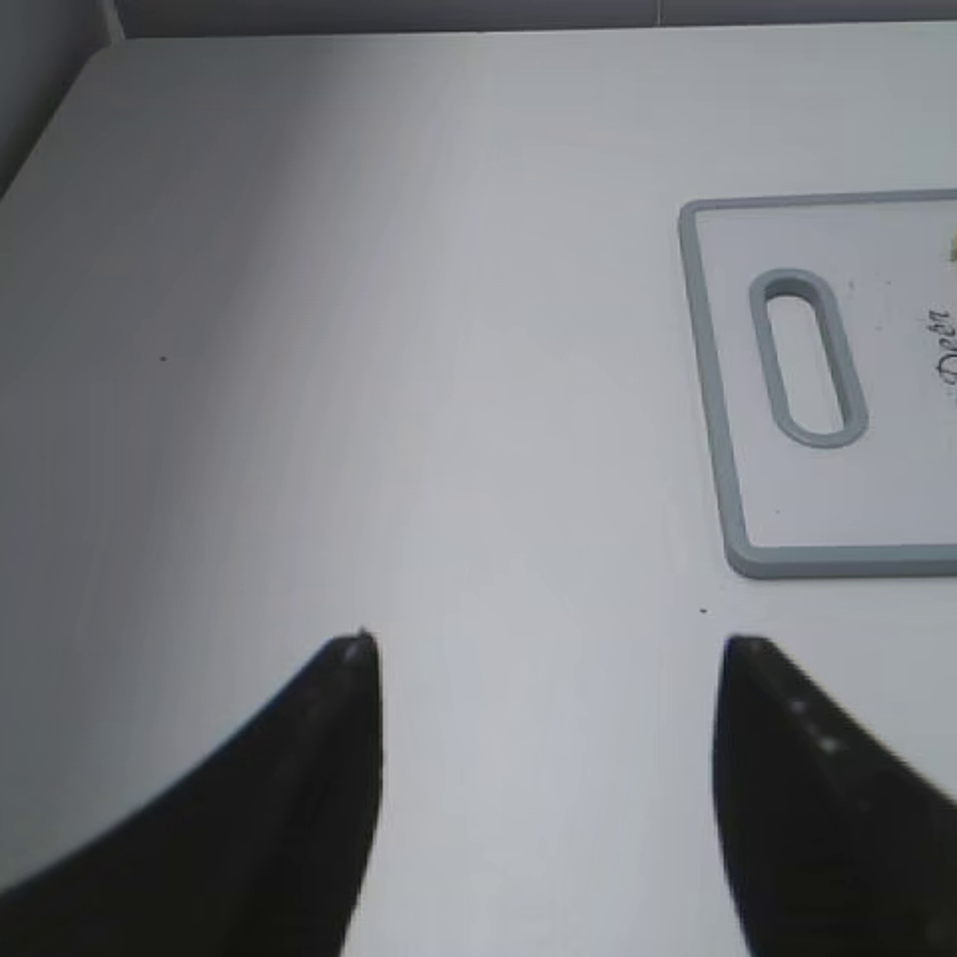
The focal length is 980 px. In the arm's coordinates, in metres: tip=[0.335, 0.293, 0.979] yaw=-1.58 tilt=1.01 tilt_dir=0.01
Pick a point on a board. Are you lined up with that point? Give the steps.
Board: pixel (882, 501)
Going straight down, the gripper lands: below the picture
Offset right in the picture: about 0.134 m
Offset up in the picture: about 0.179 m
Picture right, in the arm's axes = (cos(yaw), sin(yaw)) = (cos(-1.58), sin(-1.58)) = (-0.009, -1.000)
Picture up, in the arm's axes = (-sin(yaw), cos(yaw)) = (1.000, -0.009)
Move = offset right * picture right + offset up * picture up = 0.134 * (-0.009, -1.000) + 0.179 * (1.000, -0.009) = (0.178, -0.136) m
Goal = tip + move = (0.335, 0.293) + (0.178, -0.136) = (0.513, 0.157) m
Distance to move = sqrt(0.178^2 + (-0.136)^2) = 0.224 m
Lined up (within 0.02 m)? 0.224 >= 0.02, so no
